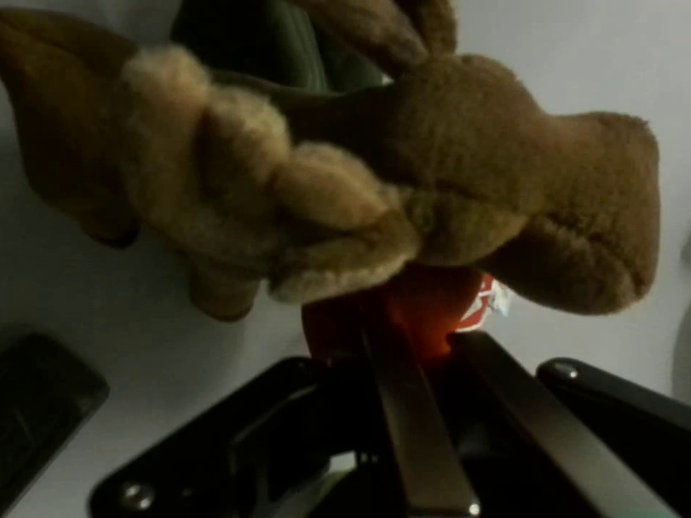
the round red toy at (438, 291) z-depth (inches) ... 5
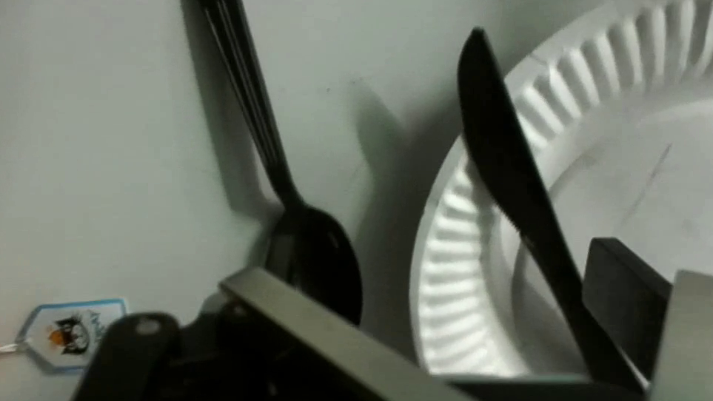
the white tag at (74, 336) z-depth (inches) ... 10
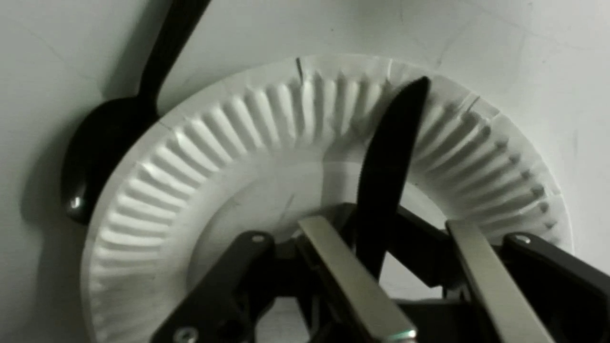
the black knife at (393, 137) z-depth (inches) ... 5
